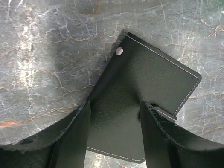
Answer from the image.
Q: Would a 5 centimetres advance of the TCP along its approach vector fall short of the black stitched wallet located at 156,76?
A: Nope.
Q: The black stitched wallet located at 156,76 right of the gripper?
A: Yep.
